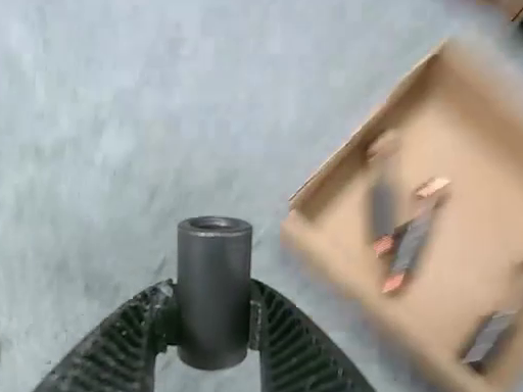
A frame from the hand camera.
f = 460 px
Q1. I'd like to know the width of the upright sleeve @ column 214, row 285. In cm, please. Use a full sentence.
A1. Side to side, the width of the upright sleeve @ column 214, row 285 is about 2.0 centimetres.

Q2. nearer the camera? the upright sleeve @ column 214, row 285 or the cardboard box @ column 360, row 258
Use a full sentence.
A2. Of the cardboard box @ column 360, row 258 and the upright sleeve @ column 214, row 285, the one nearer the lens is the upright sleeve.

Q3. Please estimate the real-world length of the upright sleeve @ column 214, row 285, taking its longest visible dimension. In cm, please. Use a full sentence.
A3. The true length of the upright sleeve @ column 214, row 285, not its pixel size, is 4.2 centimetres.

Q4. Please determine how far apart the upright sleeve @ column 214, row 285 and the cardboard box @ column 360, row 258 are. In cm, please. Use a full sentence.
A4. The distance of the upright sleeve @ column 214, row 285 from the cardboard box @ column 360, row 258 is about 19.0 centimetres.

